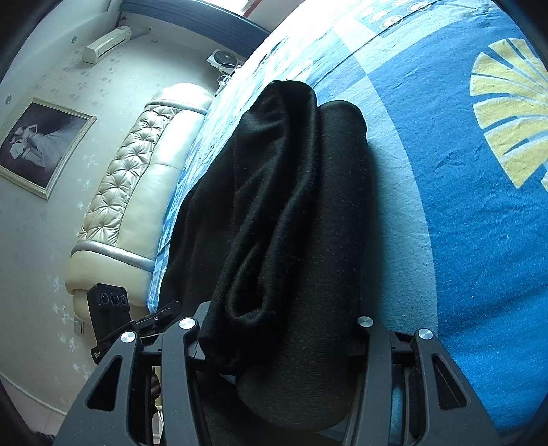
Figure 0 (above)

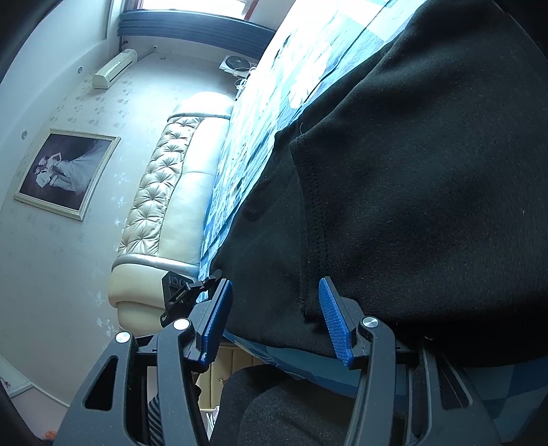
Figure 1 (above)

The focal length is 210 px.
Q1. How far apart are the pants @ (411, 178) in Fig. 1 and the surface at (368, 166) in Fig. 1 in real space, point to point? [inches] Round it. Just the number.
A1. 1

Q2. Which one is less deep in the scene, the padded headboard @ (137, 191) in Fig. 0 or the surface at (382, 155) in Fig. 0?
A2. surface at (382, 155) in Fig. 0

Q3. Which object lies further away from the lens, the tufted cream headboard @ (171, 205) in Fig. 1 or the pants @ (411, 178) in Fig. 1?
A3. tufted cream headboard

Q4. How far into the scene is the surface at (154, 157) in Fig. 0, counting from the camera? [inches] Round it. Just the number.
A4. 45

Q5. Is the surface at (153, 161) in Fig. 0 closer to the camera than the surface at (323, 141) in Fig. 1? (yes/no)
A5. No

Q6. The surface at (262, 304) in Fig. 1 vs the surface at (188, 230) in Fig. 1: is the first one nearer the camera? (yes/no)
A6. Yes

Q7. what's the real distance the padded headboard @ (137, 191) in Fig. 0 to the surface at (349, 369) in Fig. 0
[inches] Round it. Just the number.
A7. 53

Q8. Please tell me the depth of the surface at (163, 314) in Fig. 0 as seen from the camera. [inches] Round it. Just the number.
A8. 8

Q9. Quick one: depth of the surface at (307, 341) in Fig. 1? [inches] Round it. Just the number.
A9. 5

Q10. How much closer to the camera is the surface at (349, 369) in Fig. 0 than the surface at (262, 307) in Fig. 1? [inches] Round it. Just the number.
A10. 5

